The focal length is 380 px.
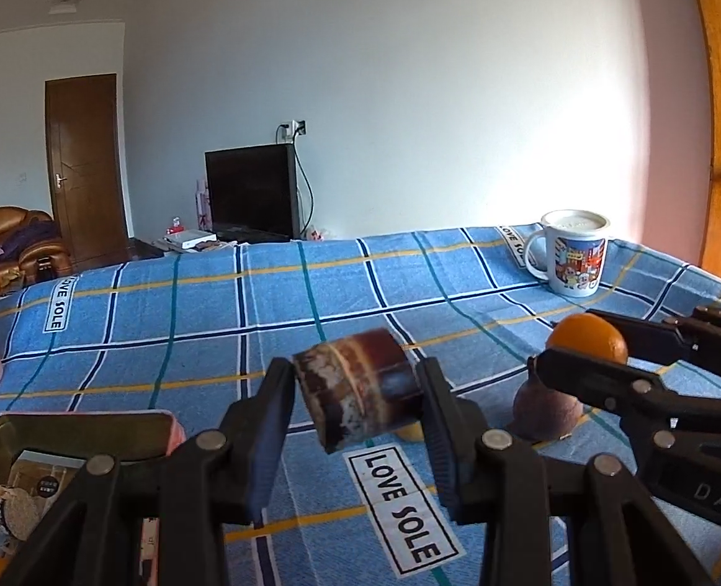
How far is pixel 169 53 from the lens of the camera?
2.350 meters

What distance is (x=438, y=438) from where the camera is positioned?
0.290 feet

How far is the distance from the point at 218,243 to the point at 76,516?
2.071 m

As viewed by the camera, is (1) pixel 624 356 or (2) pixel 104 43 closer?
(1) pixel 624 356

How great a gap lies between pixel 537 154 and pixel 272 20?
4.966ft

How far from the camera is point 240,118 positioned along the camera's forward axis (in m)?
1.953

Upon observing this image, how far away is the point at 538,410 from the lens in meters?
0.211

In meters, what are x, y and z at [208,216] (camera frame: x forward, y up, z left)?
(2.240, 0.475, 0.964)

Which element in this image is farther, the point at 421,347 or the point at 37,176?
the point at 37,176

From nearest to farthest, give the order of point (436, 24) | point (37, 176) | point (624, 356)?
point (624, 356) → point (436, 24) → point (37, 176)

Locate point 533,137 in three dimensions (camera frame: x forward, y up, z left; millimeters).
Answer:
(1051, 489, -557)

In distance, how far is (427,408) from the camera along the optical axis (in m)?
0.101

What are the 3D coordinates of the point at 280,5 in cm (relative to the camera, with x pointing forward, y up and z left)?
(150.2, 146.1, 40.5)

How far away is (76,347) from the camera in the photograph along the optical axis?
32.0 cm

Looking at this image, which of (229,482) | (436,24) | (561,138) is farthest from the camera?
(436,24)

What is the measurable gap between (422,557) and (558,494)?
12.4 cm

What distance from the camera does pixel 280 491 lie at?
0.634 ft

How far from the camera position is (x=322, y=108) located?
5.111 feet

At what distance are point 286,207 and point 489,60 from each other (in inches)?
41.34

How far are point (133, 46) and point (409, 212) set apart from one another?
3.687 m

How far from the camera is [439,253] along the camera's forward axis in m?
0.488

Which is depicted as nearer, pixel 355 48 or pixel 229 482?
pixel 229 482

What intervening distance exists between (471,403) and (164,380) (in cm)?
28.7
